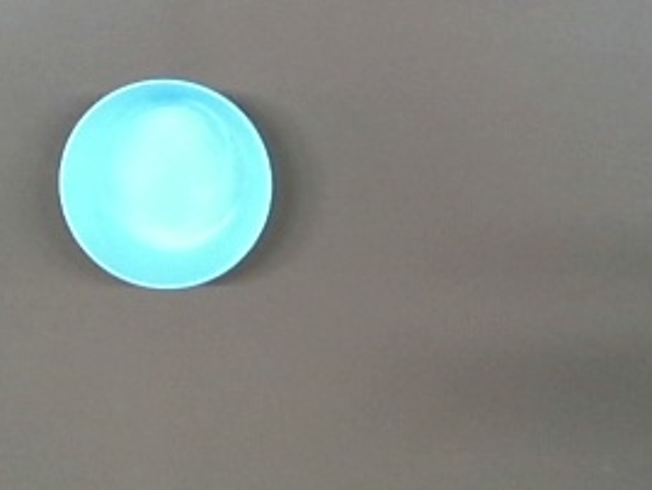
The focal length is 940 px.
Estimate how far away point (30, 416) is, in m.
0.595
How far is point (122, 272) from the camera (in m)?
0.551
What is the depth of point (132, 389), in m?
0.591
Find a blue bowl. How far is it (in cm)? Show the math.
Location: (166, 168)
Opposite edges: (59, 184), (270, 184)
Size in pixels = 270 - 59 = 211 px
Physical size ≈ 12.1 cm
Distance from the camera = focal length × physical size / size in pixels = 940 × 12.1 / 211 = 53.9 cm
